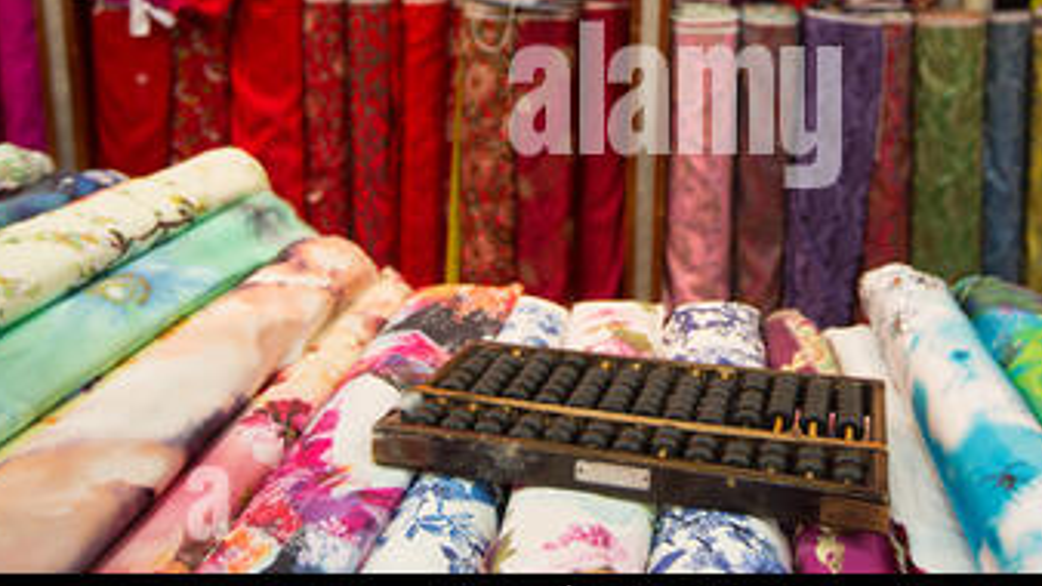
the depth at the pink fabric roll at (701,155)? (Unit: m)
3.10 meters, roughly.
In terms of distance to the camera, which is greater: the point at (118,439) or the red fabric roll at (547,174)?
The more distant is the red fabric roll at (547,174).
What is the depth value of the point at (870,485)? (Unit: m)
Estimated at 1.55 meters.
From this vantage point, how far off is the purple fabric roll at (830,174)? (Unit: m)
It's about 3.10 meters away.
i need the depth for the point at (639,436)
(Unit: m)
Maybe 1.62 meters.
